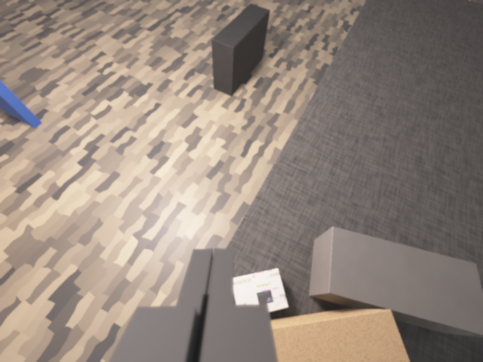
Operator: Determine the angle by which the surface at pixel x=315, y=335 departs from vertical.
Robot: 90 deg.
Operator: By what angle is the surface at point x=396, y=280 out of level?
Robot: 0 deg.
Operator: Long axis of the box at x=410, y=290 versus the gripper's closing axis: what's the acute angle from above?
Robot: 15 deg.
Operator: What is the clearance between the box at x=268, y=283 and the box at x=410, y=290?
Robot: 5.0 cm.
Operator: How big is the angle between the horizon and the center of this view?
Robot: 61 deg.
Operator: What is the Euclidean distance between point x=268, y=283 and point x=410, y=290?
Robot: 22.0 cm.
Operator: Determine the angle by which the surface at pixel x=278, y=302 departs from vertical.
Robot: 90 deg.
